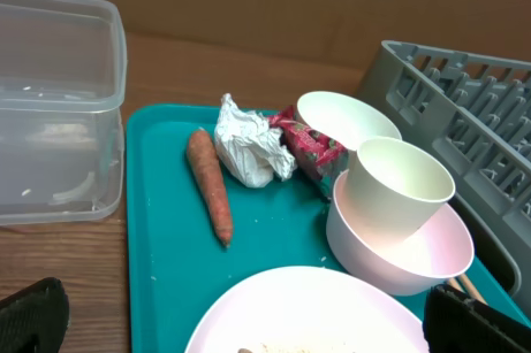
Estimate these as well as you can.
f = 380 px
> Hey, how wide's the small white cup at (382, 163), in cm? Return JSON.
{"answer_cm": 8.5}
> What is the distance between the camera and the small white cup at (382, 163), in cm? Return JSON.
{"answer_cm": 30.4}
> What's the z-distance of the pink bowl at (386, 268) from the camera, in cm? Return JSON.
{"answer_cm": 26.8}
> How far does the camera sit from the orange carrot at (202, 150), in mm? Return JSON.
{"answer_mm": 342}
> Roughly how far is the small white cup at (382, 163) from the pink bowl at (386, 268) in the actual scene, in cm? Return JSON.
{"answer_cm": 8.5}
